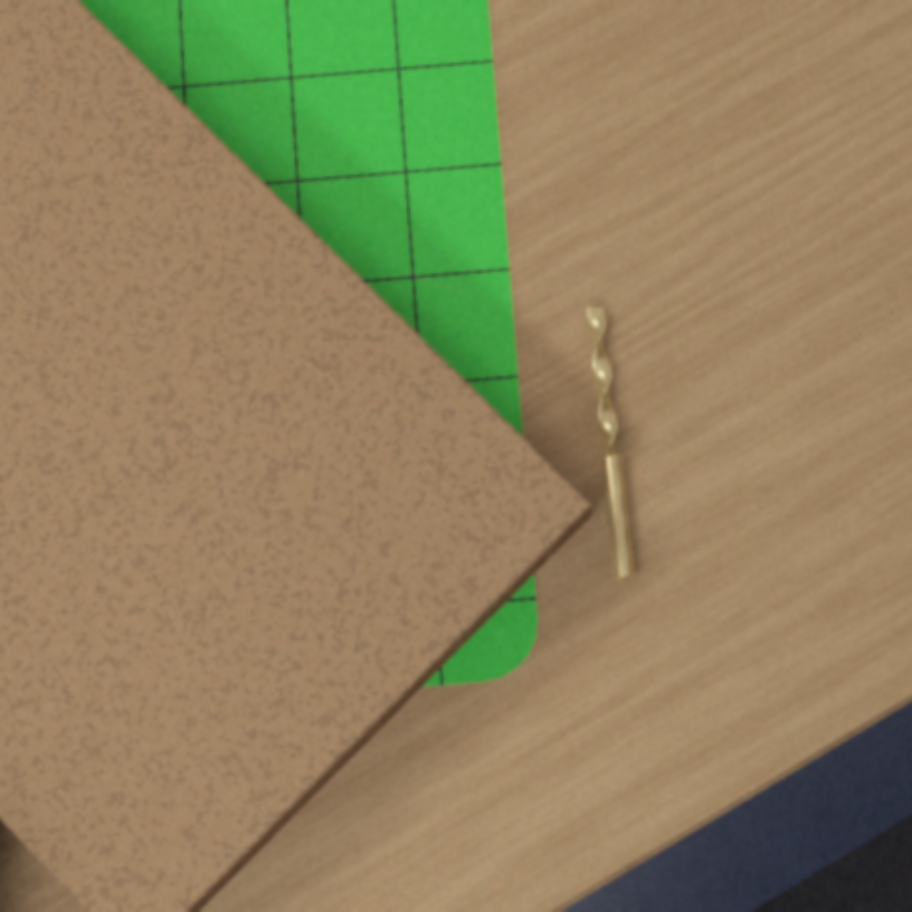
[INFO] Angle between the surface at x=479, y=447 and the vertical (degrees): 90°
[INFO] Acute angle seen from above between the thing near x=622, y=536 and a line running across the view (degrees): 85°
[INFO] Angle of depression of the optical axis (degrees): 80°
